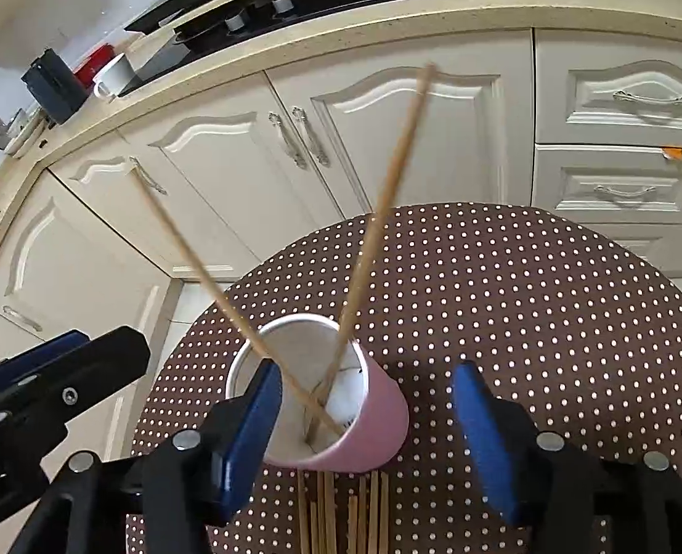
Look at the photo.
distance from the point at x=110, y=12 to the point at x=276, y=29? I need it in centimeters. 97.5 cm
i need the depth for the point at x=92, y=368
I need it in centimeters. 9.3 cm
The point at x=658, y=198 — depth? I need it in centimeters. 53.9 cm
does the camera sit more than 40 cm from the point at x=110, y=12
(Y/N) Y
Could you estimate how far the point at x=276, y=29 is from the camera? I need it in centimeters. 50.1 cm
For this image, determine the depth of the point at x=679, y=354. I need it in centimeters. 19.3 cm
